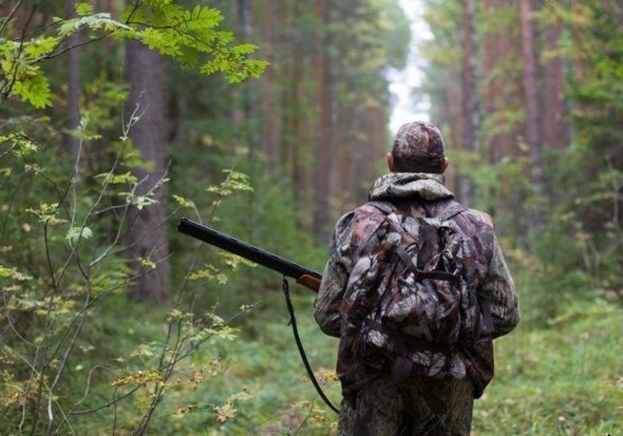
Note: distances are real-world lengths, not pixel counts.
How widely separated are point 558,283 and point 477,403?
5639mm

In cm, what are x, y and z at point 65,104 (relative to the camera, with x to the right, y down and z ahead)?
(-463, -213, 1316)

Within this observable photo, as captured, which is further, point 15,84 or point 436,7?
point 436,7

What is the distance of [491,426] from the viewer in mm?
6473

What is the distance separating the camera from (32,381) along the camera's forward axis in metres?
4.70

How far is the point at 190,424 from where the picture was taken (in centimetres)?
671

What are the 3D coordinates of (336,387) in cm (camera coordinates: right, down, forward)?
(28, 197, 812)

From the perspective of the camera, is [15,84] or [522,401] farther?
[522,401]

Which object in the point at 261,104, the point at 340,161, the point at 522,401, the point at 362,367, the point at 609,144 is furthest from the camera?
the point at 340,161

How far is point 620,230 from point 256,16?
16273mm

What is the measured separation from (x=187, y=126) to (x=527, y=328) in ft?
28.0

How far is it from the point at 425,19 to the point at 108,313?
25.1 m

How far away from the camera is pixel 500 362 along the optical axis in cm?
925

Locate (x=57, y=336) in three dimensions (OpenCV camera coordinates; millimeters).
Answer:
(-2325, 1085, 6414)

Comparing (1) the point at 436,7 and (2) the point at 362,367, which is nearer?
(2) the point at 362,367

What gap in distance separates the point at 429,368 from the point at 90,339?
480cm

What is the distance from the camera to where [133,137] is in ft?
37.7

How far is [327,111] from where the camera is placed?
96.6 ft

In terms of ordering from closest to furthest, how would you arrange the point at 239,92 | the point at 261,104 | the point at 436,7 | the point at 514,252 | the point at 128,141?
the point at 128,141 → the point at 514,252 → the point at 239,92 → the point at 261,104 → the point at 436,7

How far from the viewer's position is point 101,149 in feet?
42.2

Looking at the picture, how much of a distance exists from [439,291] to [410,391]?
0.55 m

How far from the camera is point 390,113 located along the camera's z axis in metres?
69.2

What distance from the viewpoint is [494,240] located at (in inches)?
133
